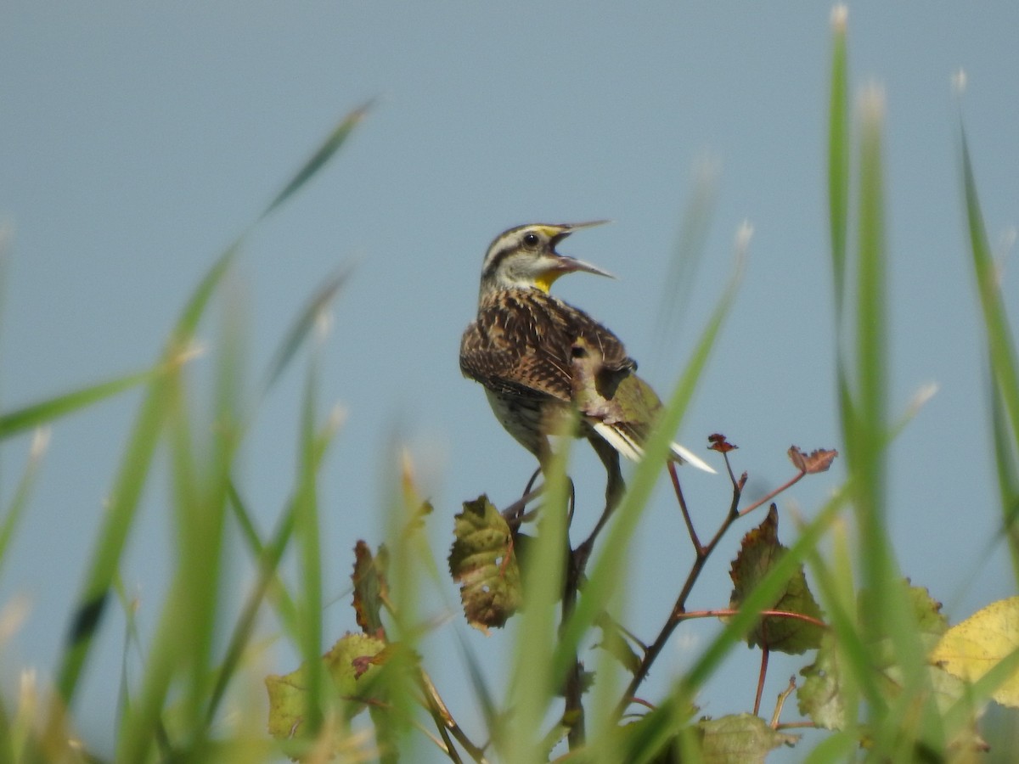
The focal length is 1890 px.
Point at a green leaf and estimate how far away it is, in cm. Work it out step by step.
Location: (785, 600)
Edges: (752, 530), (796, 654)
Size in the image = sqrt((796 - 752)**2 + (654 - 530)**2) = 132 px
Real size ~ 5.7 cm
Depth = focal length * real size / size in the image = 1890 * 5.7 / 132 = 81.6 cm
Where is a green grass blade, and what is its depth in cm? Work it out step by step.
Location: (132, 488)
Edges: (54, 716), (229, 248)
Size in the image = sqrt((229 - 54)**2 + (716 - 248)**2) = 500 px
Real size ~ 18.4 cm
Depth = focal length * real size / size in the image = 1890 * 18.4 / 500 = 69.6 cm
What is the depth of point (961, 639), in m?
0.769
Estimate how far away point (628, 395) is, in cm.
87.2
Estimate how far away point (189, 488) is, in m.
0.690
